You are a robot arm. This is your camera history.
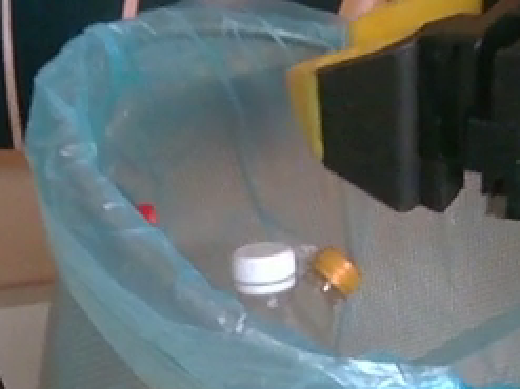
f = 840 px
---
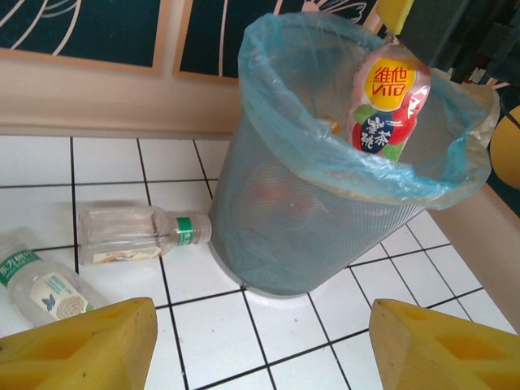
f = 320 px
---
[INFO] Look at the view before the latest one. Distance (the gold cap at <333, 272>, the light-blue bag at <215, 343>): 25.0 centimetres
